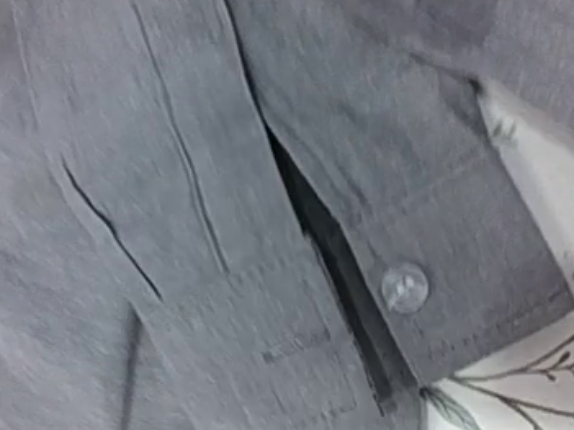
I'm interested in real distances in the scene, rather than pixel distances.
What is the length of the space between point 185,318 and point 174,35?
3.31 inches

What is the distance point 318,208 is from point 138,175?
56 mm

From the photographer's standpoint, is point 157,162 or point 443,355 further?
point 157,162

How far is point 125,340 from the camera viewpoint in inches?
7.48

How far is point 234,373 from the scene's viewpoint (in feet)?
0.493

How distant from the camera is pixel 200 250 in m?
0.154

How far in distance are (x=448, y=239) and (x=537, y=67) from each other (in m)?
0.054

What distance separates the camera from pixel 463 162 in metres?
0.138

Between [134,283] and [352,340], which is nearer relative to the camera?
[352,340]

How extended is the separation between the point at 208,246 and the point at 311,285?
0.031 meters

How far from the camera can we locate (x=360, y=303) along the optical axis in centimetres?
14.2

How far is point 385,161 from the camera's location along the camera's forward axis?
0.470 ft

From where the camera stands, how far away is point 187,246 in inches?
6.13

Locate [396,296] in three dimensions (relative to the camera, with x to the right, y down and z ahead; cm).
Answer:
(2.7, 2.1, 13.8)

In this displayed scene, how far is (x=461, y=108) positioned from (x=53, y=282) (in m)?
0.160

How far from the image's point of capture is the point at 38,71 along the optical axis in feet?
0.607

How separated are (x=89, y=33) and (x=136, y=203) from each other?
0.064 metres

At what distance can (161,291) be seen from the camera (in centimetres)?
15.8

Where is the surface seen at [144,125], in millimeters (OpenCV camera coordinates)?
(-43, -27, 162)

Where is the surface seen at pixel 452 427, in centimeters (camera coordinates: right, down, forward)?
(4.7, 6.2, 14.8)

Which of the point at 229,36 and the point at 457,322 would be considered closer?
the point at 457,322
